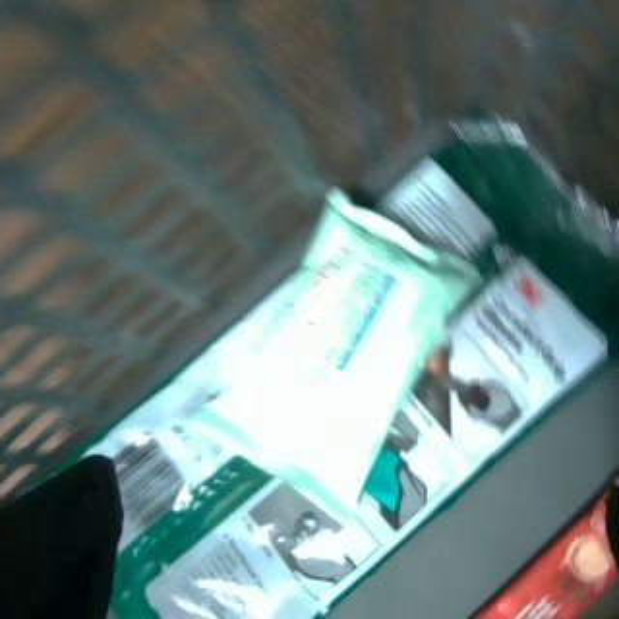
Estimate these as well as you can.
lateral offset of the green Zappy wipes packet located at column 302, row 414 from the gripper fingers?
2.7cm left.
Along the tool's pointing axis, how far past the tip is the green Zappy wipes packet?
16.0cm.
